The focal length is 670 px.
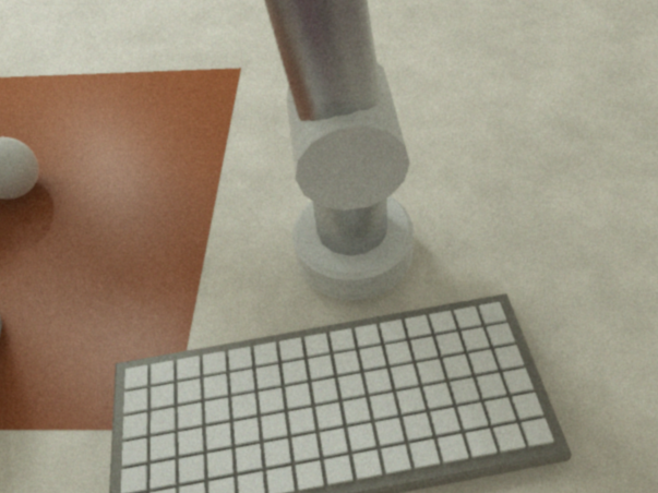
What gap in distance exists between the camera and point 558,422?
1.461ft

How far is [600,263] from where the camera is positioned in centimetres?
53.9

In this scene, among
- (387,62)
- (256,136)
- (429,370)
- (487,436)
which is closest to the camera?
(487,436)

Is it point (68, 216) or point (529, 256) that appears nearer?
point (529, 256)

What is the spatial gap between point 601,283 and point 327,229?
0.222 m

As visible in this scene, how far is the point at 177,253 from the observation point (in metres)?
0.579

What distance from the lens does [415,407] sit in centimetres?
45.5

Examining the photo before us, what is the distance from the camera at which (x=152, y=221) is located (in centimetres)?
60.4

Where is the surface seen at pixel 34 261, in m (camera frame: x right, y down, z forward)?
(-0.257, 0.013, 0.586)

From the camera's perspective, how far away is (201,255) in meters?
0.575

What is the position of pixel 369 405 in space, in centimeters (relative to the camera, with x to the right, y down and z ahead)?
(2.8, 11.0, 46.2)

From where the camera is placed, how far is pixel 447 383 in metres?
0.468

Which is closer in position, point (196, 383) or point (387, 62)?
point (196, 383)

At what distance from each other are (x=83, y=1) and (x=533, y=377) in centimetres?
71.9

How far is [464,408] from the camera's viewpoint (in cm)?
45.2

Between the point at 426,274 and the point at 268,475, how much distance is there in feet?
0.674

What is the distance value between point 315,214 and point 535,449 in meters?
0.227
